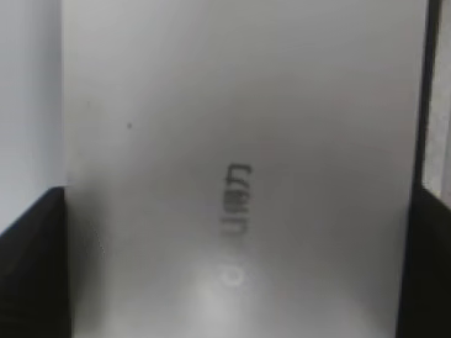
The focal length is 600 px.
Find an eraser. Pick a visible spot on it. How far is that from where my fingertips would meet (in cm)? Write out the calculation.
Where the fingertips would meet: pixel (232, 225), depth ≈ 12.1 cm
Eraser: pixel (235, 72), depth ≈ 10.2 cm
Forward = object depth − fingertip depth = 10.2 − 12.1 = -1.9 cm
Right of the fingertips ≈ 0.1 cm
Down from the fingertips ≈ -3.0 cm
Straight-line distance = √(forward² + right² + down²) = √((-1.9)² + 0.1² + (-3.0)²) = 3.6 cm
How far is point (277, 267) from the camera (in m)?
0.107
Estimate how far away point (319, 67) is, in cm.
10.3
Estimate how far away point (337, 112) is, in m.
0.103
